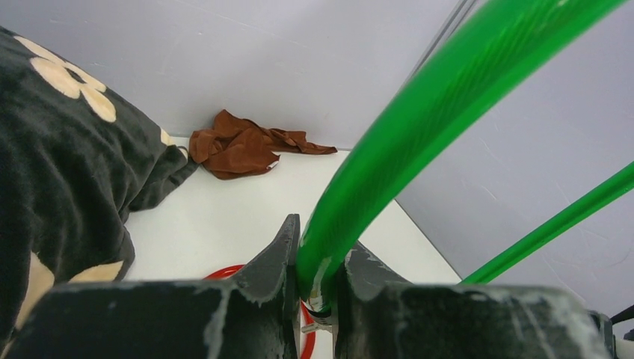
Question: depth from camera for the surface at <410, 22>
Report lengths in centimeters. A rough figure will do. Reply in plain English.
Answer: Depth: 77 cm.

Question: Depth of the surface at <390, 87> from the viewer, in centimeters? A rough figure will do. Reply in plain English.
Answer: Maybe 90 cm.

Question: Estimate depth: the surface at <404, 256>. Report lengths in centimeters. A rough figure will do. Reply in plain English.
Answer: 70 cm, roughly.

